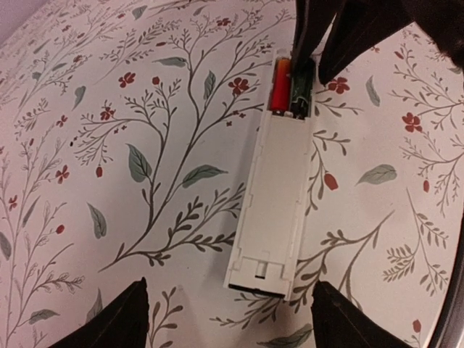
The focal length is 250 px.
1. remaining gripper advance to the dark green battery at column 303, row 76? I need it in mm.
approx. 85 mm
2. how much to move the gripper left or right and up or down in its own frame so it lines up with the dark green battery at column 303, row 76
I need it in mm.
43 mm right; 79 mm up
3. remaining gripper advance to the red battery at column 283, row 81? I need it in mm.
approx. 85 mm
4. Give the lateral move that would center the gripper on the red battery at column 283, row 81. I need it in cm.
3.1 cm right
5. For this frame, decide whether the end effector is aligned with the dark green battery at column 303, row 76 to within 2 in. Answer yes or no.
no
